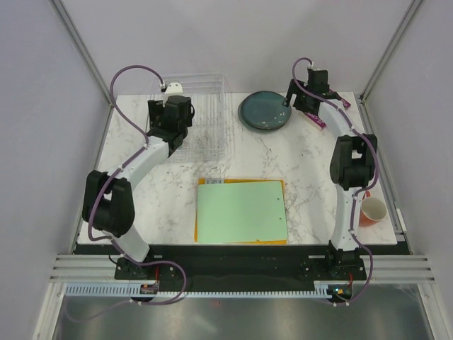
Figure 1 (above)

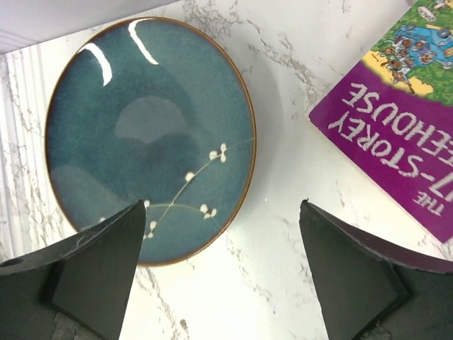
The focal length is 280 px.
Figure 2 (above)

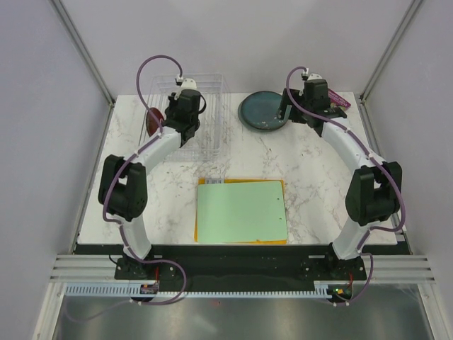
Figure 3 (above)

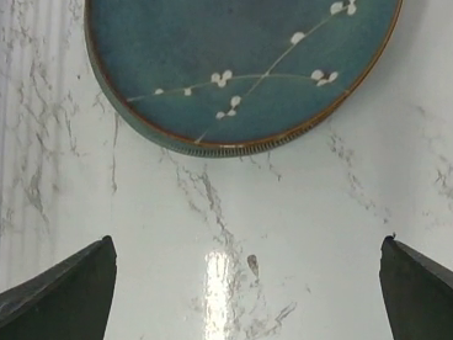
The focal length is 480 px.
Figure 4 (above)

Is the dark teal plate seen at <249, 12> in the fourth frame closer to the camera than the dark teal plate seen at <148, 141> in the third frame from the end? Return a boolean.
False
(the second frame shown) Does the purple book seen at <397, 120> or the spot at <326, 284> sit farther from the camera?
The purple book seen at <397, 120>
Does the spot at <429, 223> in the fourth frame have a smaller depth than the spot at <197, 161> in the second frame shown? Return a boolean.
False
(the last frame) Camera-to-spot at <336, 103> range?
0.284m
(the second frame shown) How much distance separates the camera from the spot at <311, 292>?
0.239m
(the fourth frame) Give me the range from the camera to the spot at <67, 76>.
0.391m
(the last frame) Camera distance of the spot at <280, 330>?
0.321m
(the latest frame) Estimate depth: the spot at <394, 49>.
0.313m
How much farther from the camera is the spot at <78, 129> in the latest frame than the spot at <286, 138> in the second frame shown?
0.144m
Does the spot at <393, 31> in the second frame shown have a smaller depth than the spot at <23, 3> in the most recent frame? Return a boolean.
True
